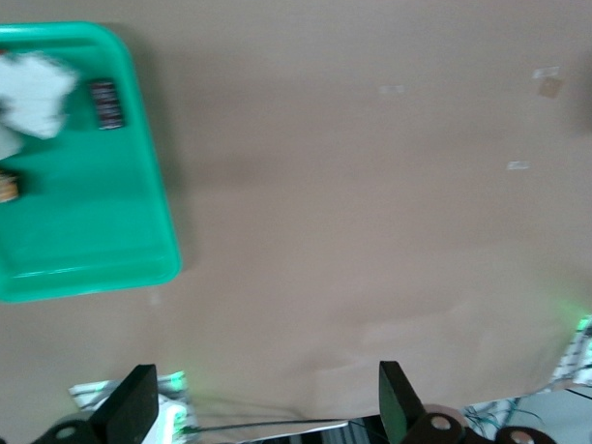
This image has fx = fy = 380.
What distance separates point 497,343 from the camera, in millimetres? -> 781 millimetres
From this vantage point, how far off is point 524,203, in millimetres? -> 597 millimetres
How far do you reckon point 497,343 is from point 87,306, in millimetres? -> 785 millimetres
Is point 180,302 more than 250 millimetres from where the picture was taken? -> Yes
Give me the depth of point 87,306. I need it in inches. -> 22.4 inches
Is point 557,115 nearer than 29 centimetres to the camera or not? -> No
